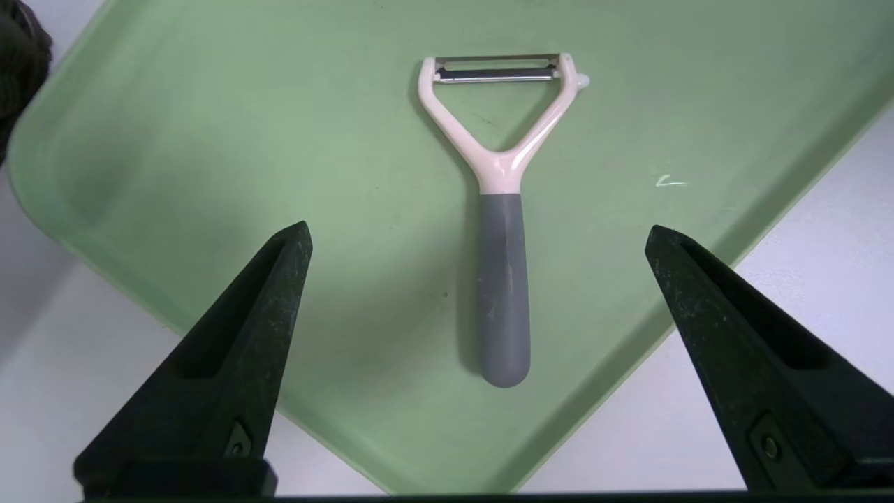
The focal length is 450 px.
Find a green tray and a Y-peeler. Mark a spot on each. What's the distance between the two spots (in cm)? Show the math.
Green tray: at (225, 123), depth ≈ 19.5 cm
Y-peeler: at (498, 166), depth ≈ 18.7 cm
Gap across the image ≈ 12.0 cm
Depth gap = 19.5 − 18.7 = 0.8 cm
Distance = √(gap across the image² + depth gap²) = √(12.0² + 0.8²) = 12.0 cm
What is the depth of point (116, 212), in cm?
20.0
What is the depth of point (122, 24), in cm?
18.5
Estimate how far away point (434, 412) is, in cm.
21.7
